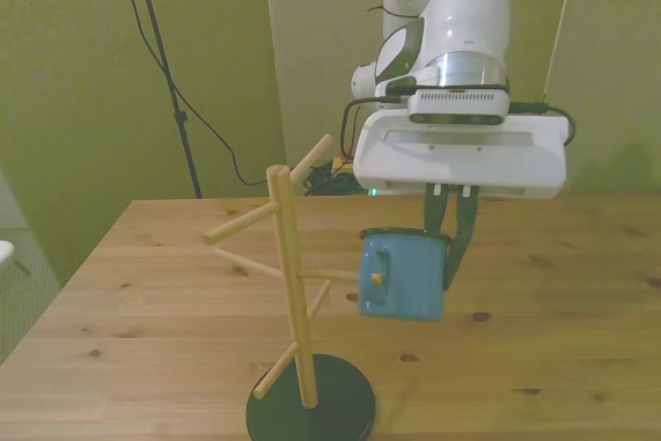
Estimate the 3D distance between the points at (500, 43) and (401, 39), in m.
0.110
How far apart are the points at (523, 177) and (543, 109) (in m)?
0.081
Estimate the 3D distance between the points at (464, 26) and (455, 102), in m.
0.079
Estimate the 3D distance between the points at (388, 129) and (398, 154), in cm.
3.3
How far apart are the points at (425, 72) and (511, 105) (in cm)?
9.2
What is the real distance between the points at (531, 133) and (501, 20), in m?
0.128
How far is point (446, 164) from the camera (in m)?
0.439
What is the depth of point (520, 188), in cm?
44.4
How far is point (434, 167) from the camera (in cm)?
44.1
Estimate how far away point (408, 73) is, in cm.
51.1
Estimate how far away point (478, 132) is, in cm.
44.3
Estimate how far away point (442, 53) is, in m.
0.451
